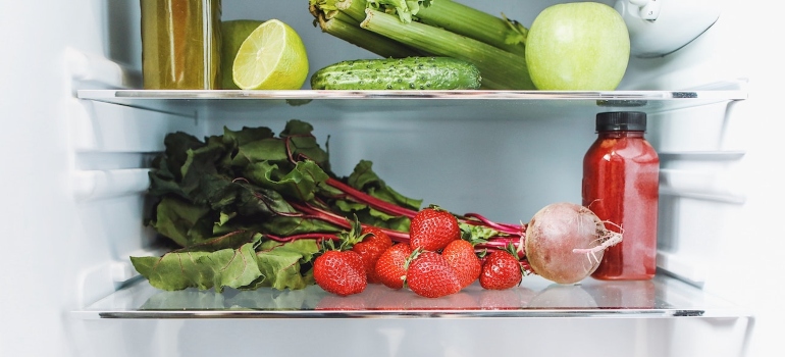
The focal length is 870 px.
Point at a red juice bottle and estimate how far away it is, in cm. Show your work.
Location: (624, 193)
Edge pixels: (618, 111), (630, 278)
Apparent size = √((630 - 618)² + (278 - 111)²) = 167 px
Real size ≈ 13.3 cm
Distance = focal length × real size / apparent size = 870 × 13.3 / 167 = 69.3 cm
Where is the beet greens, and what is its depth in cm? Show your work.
Location: (269, 208)
Edge pixels: (153, 211), (523, 226)
Apparent size = √((523 - 153)² + (226 - 211)²) = 370 px
Real size ≈ 30.7 cm
Distance = focal length × real size / apparent size = 870 × 30.7 / 370 = 72.2 cm
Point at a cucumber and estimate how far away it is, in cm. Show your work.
Location: (399, 73)
Edge pixels: (311, 75), (478, 73)
Apparent size = √((478 - 311)² + (75 - 73)²) = 167 px
Real size ≈ 13.1 cm
Distance = focal length × real size / apparent size = 870 × 13.1 / 167 = 68.2 cm
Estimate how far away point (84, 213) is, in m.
0.644
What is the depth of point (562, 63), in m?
0.673
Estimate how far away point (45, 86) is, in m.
0.595
